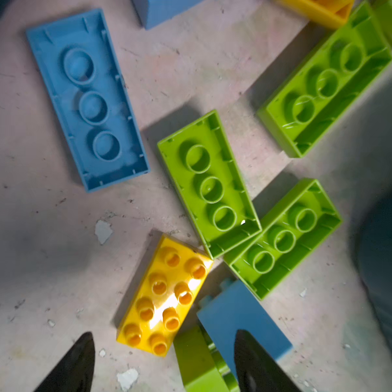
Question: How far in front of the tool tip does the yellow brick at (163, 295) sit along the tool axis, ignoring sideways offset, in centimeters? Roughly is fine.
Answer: Only counting the approach direction, the yellow brick at (163, 295) is forward of the fingertip plane by 3 cm.

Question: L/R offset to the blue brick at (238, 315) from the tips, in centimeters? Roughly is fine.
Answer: Measured left/right from the fingertips, the blue brick at (238, 315) sits 4 cm to the right.

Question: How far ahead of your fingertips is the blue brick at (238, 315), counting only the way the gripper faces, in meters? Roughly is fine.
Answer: The approach-axis offset between the TCP and the blue brick at (238, 315) is 0.02 m.

